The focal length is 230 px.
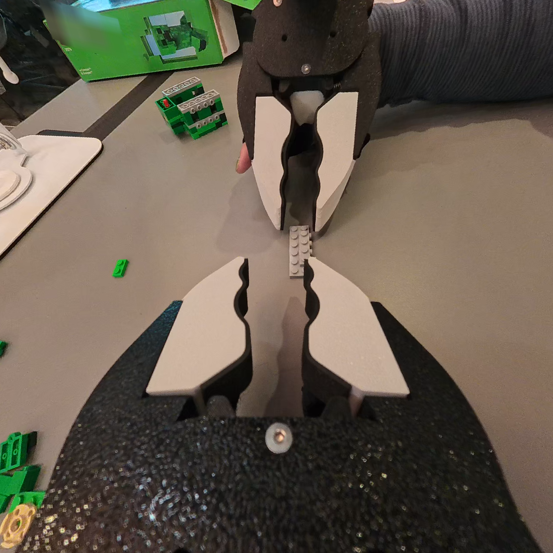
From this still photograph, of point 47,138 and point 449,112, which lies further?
point 47,138

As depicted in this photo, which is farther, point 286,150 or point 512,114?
point 512,114

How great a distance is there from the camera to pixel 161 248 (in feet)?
0.681

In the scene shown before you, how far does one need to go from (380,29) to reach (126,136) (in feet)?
1.021

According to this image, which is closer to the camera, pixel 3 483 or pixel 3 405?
pixel 3 483

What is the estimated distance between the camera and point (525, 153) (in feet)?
0.678

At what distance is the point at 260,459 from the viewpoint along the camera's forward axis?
0.152ft

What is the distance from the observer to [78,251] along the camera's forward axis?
0.715ft

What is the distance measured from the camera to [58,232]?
0.769ft

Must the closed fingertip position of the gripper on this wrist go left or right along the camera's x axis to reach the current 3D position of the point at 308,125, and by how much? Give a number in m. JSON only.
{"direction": "right", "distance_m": 0.027}

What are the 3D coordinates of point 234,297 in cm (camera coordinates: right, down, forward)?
(-1.7, 0.9, 9.6)

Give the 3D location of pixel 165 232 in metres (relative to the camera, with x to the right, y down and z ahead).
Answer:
(-0.104, -0.042, 0.217)

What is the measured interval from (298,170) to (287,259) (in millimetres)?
107

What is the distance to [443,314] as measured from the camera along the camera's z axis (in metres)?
0.150

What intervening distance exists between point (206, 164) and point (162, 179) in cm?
5.1

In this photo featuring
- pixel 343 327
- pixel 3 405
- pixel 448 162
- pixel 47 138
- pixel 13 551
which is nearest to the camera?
pixel 343 327

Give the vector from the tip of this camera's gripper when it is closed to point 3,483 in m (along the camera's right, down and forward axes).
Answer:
(-0.154, 0.126, -0.013)

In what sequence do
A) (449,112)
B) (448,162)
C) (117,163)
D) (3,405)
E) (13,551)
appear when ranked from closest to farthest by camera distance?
1. (13,551)
2. (3,405)
3. (448,162)
4. (449,112)
5. (117,163)

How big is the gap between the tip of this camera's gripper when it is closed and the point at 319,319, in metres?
0.066

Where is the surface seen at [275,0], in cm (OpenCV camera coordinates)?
(0.0, -17.2, 14.5)

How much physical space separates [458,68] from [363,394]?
29.7 cm

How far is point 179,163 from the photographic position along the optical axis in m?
0.266

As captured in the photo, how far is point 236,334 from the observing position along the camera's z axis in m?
0.079

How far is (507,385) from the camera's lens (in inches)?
5.04

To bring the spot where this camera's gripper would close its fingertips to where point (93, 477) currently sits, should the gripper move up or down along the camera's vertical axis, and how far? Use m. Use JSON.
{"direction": "down", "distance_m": 0.049}

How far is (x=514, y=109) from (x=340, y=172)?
0.235 metres

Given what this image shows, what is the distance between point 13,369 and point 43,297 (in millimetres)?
58
